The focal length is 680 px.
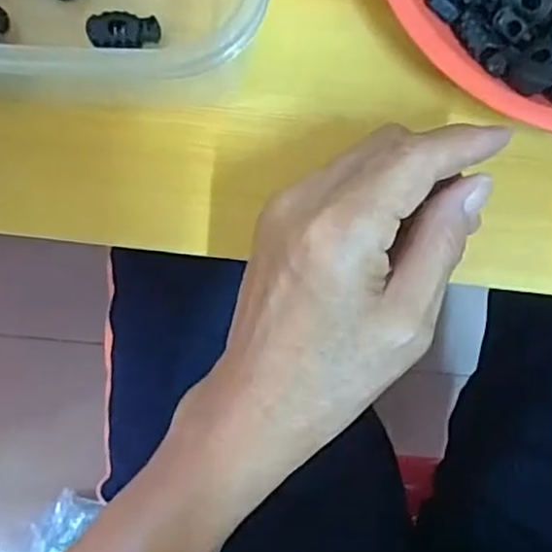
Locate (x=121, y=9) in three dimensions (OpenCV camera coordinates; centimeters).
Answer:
(-6.3, -11.2, 29.0)

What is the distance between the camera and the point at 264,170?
294 millimetres

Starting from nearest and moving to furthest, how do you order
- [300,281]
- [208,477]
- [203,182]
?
[300,281] → [208,477] → [203,182]

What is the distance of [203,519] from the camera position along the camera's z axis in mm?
245

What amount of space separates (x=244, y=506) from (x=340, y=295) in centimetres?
9.1

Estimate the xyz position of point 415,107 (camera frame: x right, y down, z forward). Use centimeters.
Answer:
(6.1, -7.2, 28.9)

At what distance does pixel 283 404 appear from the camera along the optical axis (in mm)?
234

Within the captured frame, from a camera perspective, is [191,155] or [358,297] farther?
[191,155]

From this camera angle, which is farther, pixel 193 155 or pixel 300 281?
pixel 193 155

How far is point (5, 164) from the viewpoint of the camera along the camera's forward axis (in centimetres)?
30.9

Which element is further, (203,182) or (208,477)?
(203,182)

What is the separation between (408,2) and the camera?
26.3 centimetres

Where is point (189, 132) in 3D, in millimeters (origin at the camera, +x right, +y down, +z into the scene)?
(-36, -62, 296)

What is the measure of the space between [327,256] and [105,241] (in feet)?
0.448

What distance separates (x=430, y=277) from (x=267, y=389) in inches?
2.68

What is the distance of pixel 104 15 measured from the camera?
28.5cm

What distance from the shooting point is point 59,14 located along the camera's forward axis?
29.1cm

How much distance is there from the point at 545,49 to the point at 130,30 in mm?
167

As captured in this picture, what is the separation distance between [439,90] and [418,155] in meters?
0.079

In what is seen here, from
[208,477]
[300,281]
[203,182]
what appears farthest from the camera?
[203,182]

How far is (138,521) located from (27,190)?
0.500 feet

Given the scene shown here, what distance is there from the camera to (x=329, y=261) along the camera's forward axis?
0.213 meters

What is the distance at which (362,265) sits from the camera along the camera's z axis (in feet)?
0.706
